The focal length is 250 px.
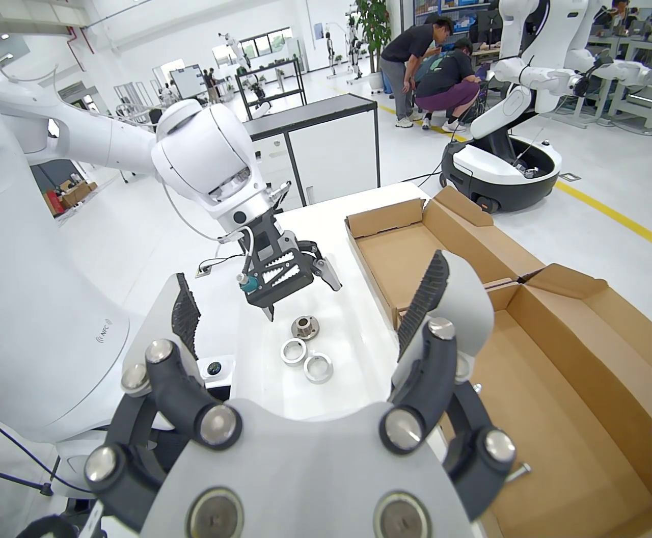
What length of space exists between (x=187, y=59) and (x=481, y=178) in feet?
21.318

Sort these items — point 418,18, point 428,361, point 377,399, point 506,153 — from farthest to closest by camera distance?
point 418,18 > point 506,153 > point 377,399 > point 428,361

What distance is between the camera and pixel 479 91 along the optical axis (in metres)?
2.618

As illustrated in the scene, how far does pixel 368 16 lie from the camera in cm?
414.1

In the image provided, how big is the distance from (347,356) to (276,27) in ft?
23.048

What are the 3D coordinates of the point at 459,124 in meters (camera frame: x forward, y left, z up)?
(2.919, -1.806, 1.660)

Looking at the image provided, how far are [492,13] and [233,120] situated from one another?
4.224 metres

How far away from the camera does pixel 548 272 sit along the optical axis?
0.381m

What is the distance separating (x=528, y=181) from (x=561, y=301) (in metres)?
1.506

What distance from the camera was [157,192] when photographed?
3351 millimetres

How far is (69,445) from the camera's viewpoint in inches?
13.06

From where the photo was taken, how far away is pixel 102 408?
327mm

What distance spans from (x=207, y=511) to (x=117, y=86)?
24.373ft

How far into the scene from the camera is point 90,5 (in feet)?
14.398

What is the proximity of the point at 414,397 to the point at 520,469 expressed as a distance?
37.1 centimetres

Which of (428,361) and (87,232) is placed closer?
(428,361)

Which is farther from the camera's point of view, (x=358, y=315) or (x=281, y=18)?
(x=281, y=18)

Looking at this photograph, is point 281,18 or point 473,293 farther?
point 281,18

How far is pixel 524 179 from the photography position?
141.5 cm

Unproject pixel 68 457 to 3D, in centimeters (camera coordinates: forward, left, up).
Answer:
(33.5, 36.9, -30.2)

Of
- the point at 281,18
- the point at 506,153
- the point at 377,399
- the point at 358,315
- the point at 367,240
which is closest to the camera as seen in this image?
the point at 377,399

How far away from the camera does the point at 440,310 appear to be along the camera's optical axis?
3.14 inches

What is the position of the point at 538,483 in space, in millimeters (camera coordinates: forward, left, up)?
(251, -267, -266)
